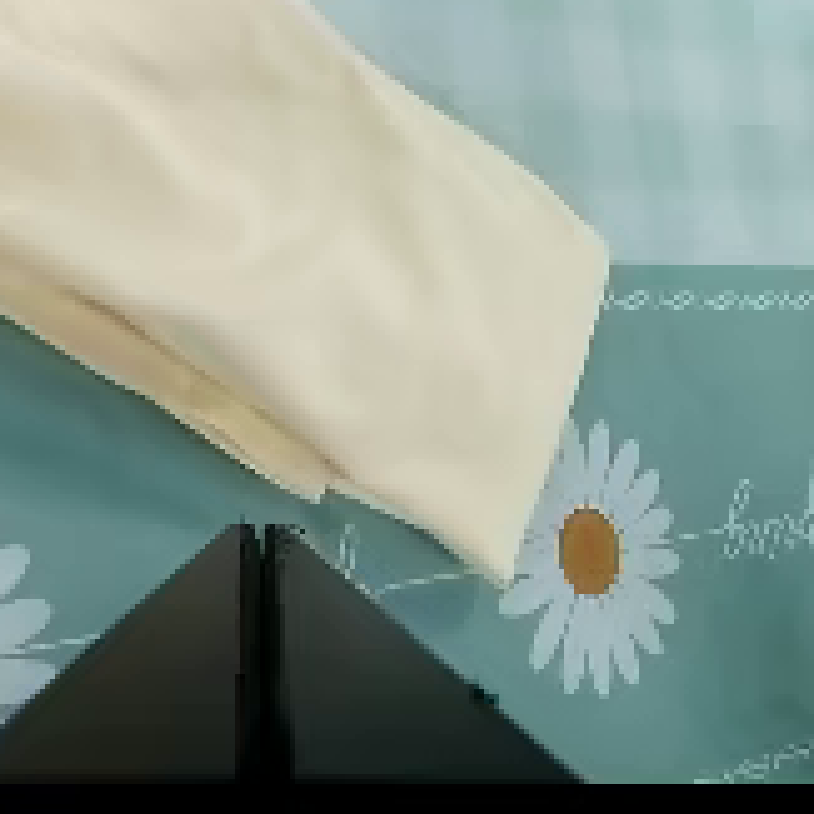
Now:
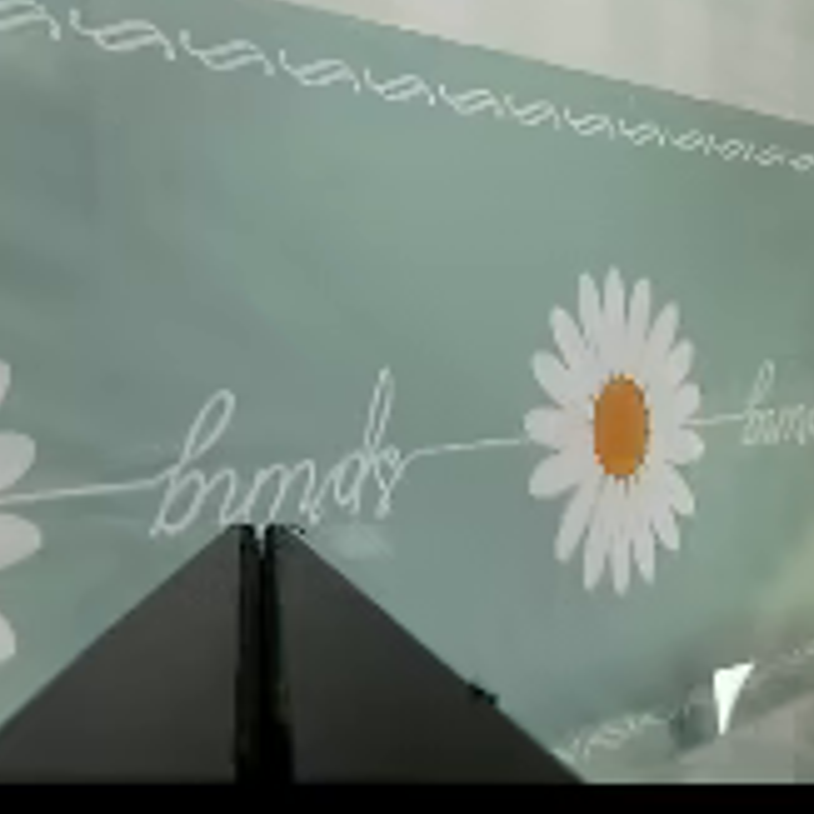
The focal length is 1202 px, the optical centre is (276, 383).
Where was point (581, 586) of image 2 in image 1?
[562, 691]
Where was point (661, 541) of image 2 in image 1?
[643, 648]
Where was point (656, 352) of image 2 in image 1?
[619, 484]
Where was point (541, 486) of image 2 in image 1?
[512, 607]
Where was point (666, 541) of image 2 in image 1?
[648, 648]
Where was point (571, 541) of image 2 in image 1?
[547, 653]
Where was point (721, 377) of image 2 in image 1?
[693, 497]
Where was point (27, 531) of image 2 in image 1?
[47, 673]
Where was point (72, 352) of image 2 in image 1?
[76, 533]
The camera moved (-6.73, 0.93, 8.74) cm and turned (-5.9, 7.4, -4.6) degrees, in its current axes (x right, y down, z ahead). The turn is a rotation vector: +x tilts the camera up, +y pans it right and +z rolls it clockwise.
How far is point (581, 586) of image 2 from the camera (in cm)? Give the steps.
Match in image 1: (562, 691)
Lens distortion: small
Without the rotation = (562, 691) rotated by (5.9, -7.4, 4.6) degrees = (378, 572)
Shift in x = 378 - 581 = -203 px
Pixels from centre = 378 - 276 = 102 px
Depth = (focal length * move right - pixels from centre * move ahead) / shift = (1202 * (-6.73) - 102 * 8.74) / (-203) = (-8089.46 - 891.48) / (-203) = -8980.94 / (-203) = 44.2 cm
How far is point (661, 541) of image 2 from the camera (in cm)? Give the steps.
Match in image 1: (643, 648)
Lens distortion: small
Without the rotation = (643, 648) rotated by (5.9, -7.4, 4.6) degrees = (458, 536)
Shift in x = 458 - 661 = -203 px
Pixels from centre = 458 - 276 = 182 px
Depth = (focal length * move right - pixels from centre * move ahead) / shift = (1202 * (-6.73) - 182 * 8.74) / (-203) = (-8089.46 - 1590.68) / (-203) = -9680.14 / (-203) = 47.7 cm
